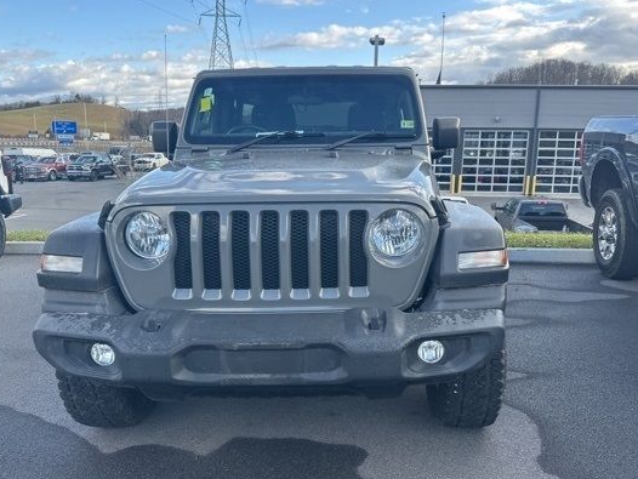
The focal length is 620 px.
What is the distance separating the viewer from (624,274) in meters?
6.20

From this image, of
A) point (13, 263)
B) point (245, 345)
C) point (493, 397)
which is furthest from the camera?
point (13, 263)

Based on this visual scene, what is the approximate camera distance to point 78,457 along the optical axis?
10.6 feet

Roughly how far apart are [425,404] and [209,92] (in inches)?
104

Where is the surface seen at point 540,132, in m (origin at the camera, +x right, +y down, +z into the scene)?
(12.07, -5.82, 33.71)

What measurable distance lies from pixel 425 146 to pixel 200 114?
1.61 metres

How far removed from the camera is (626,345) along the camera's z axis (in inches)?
183

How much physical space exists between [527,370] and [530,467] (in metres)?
1.28

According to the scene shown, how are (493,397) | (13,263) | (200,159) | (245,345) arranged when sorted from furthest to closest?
(13,263), (200,159), (493,397), (245,345)

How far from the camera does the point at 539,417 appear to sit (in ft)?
11.5

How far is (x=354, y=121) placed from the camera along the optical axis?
438 cm

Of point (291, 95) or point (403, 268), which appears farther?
point (291, 95)

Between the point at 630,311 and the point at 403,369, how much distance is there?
3.63 metres

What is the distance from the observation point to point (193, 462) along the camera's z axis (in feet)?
10.4

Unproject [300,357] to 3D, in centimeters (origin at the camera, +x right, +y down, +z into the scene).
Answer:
(-8, 51, 270)

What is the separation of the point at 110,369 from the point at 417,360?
4.54ft

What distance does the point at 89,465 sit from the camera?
3.16m

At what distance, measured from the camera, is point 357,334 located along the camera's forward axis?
269 cm

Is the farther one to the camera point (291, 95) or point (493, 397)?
point (291, 95)

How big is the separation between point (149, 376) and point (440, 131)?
9.12 feet

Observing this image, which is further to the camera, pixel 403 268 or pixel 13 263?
pixel 13 263

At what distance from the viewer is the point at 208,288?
2928mm

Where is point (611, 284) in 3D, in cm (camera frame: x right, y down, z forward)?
(299, 46, 627)
